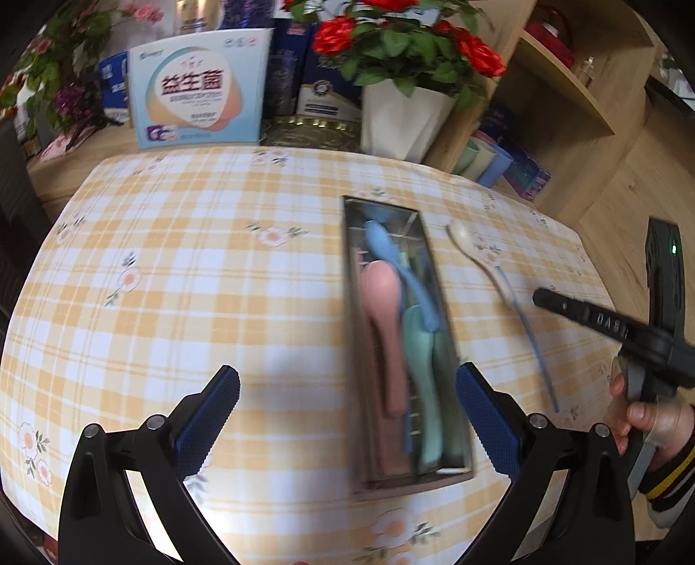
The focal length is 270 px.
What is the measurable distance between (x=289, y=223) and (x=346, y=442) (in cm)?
23.7

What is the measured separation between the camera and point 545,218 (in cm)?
54.8

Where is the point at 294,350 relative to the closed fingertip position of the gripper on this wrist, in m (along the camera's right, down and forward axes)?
(-0.043, 0.017, 0.088)

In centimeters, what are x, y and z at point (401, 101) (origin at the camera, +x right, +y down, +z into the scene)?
(8.7, -29.1, 33.6)

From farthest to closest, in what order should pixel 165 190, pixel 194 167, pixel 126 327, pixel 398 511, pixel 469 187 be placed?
1. pixel 469 187
2. pixel 194 167
3. pixel 165 190
4. pixel 126 327
5. pixel 398 511

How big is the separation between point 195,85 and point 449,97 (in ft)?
1.40

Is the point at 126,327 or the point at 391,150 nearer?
the point at 126,327

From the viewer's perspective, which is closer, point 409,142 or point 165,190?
point 165,190

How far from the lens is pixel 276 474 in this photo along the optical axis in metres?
0.16

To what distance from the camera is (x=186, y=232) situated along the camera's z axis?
25.9 cm

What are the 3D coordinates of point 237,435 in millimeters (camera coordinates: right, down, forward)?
(-81, 110, 167)

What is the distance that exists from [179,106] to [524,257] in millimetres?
690

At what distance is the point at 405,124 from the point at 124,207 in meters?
0.45

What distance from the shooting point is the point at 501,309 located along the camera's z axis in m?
0.31

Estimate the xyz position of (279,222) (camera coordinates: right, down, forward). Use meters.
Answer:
(-0.077, -0.077, 0.297)

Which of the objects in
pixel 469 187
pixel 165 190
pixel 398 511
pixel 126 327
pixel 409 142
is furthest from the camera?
pixel 469 187

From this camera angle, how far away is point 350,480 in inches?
6.54

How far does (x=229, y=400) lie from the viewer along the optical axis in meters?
0.09

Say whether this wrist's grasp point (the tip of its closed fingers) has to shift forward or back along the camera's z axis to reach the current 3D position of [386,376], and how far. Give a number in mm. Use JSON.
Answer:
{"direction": "forward", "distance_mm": 77}

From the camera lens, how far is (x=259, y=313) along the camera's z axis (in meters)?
0.23

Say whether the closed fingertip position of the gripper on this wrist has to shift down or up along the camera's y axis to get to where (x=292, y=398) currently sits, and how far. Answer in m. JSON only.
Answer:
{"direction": "down", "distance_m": 0.051}

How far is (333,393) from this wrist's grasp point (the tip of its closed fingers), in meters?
0.09

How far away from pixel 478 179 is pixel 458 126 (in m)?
0.22

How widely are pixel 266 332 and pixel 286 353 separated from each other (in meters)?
0.03

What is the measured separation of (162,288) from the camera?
21.5 centimetres

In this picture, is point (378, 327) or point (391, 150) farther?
point (391, 150)

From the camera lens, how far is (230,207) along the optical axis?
0.29 m
